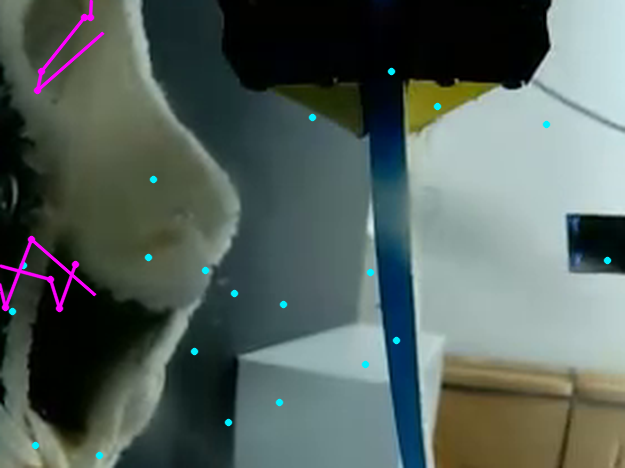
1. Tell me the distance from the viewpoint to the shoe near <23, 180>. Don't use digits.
eight centimetres
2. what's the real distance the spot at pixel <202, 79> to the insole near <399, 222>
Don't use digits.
twenty-four centimetres
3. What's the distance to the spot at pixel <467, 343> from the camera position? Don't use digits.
one hundred forty-four centimetres
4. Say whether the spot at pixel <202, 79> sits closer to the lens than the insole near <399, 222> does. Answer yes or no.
no
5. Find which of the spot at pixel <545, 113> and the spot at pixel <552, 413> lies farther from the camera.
the spot at pixel <545, 113>
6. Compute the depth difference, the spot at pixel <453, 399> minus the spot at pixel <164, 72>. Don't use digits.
one hundred five centimetres
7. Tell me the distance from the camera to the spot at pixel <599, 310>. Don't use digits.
one hundred thirty-two centimetres
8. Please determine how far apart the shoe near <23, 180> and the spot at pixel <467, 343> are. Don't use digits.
one hundred fifty-one centimetres
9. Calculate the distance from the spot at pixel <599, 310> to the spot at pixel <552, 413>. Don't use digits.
thirty-eight centimetres
